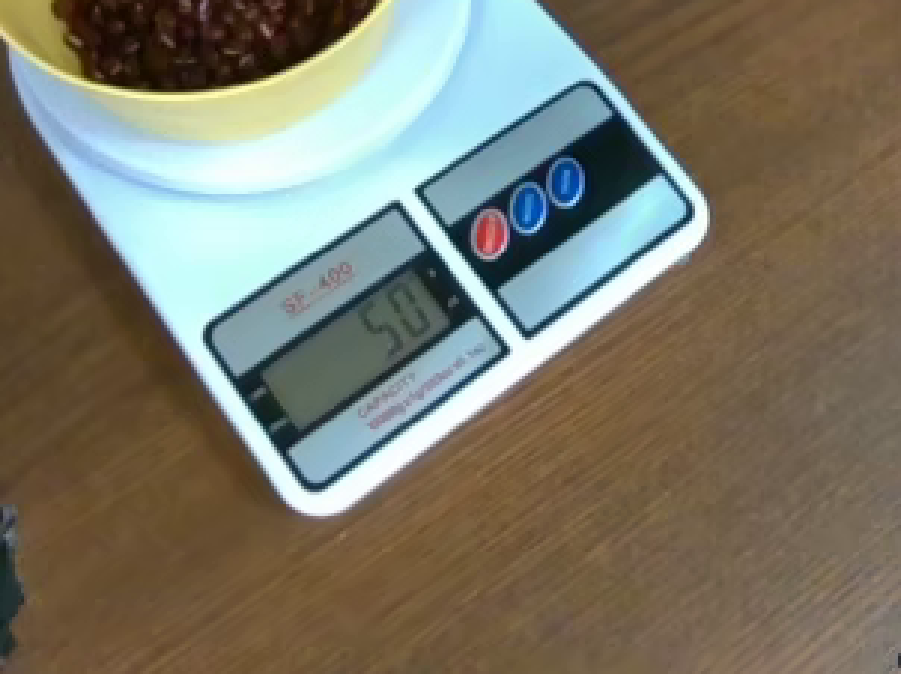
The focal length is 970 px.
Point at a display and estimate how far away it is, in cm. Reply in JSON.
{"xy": [395, 320], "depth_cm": 27.8}
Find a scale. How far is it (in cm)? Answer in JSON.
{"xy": [380, 254], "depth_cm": 28.2}
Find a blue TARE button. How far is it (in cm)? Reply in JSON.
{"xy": [568, 171], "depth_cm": 29.8}
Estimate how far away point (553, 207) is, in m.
0.294
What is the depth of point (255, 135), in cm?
26.8
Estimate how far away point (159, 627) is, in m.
0.259
